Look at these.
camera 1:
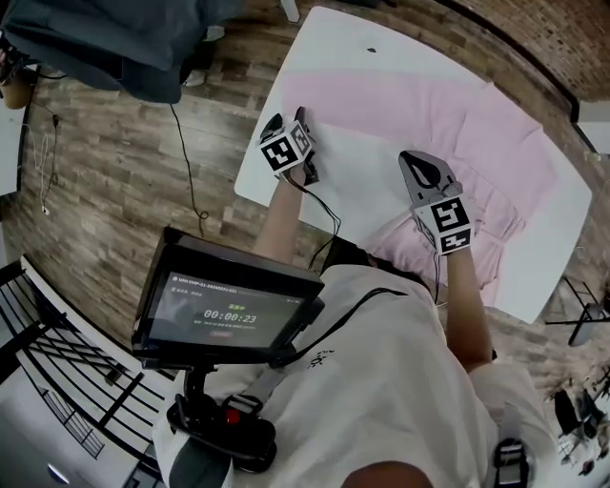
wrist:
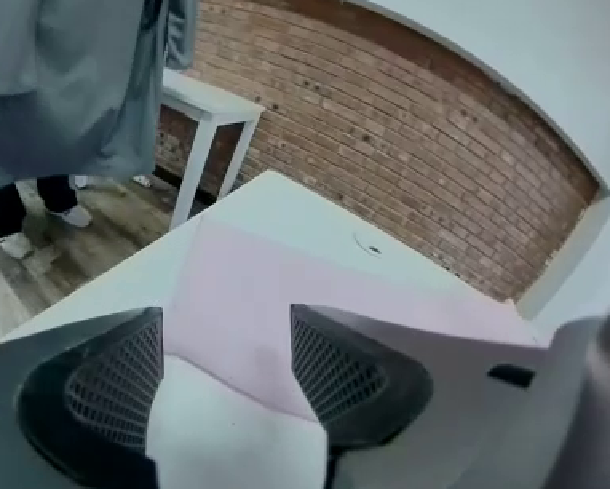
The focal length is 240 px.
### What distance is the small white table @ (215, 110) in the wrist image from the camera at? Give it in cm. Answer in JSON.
{"estimate_cm": 67.5}

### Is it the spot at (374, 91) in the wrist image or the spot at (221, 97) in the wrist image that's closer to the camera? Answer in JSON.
{"estimate": "spot at (221, 97) in the wrist image"}

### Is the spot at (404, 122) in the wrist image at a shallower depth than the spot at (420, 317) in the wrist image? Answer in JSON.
{"estimate": false}

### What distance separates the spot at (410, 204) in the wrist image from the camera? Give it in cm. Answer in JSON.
{"estimate_cm": 133.0}

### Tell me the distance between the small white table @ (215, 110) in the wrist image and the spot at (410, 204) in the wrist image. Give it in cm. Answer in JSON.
{"estimate_cm": 111.1}

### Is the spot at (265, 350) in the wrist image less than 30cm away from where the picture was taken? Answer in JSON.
{"estimate": true}

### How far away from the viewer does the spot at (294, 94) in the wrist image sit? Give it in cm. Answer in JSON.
{"estimate_cm": 110.6}

